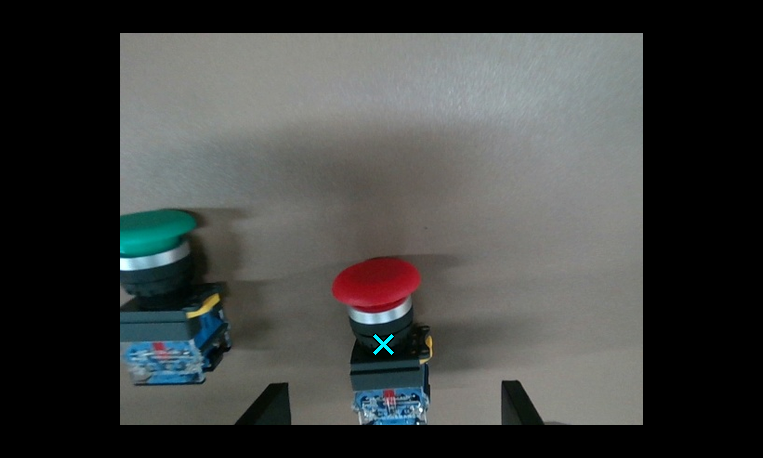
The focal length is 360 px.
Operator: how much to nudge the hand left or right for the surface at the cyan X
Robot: left 6 mm
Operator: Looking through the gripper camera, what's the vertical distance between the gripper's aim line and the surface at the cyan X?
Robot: up 20 mm
